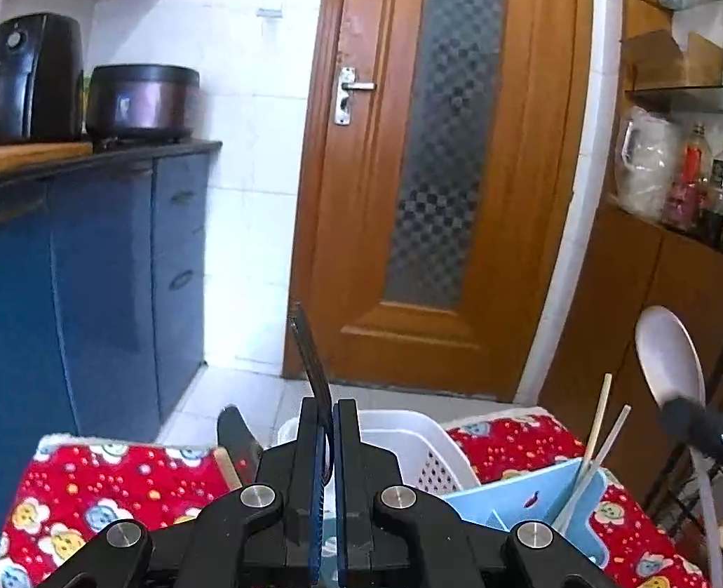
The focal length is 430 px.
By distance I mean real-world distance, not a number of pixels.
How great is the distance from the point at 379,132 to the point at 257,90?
1.283 ft

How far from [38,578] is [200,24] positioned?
1395 mm

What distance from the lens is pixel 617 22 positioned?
100.9 cm

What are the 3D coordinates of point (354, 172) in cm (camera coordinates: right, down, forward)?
(-1.9, -36.5, 126.8)

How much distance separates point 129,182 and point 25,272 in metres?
0.341

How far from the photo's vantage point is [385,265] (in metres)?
1.379

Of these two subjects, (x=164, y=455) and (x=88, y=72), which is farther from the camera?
(x=88, y=72)

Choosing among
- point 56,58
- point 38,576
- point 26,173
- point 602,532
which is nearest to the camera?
point 38,576

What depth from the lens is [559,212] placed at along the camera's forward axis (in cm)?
130.3

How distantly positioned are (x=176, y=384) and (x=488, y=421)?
1.052m

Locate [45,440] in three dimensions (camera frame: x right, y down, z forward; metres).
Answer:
(-0.305, 0.143, 0.321)

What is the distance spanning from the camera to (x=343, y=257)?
136.2 cm

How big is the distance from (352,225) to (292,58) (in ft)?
1.805

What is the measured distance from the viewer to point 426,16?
3.611 ft

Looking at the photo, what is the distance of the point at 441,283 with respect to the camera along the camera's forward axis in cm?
140.4

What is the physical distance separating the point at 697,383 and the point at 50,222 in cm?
73.5

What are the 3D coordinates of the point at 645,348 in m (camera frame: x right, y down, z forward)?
(0.134, 0.025, 0.171)

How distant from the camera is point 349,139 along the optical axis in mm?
1232

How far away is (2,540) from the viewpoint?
0.207m

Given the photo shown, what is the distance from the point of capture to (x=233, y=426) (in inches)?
5.70

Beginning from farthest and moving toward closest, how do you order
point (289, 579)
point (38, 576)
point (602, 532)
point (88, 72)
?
1. point (88, 72)
2. point (602, 532)
3. point (38, 576)
4. point (289, 579)

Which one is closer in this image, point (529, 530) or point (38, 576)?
point (529, 530)

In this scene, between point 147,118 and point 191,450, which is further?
point 147,118
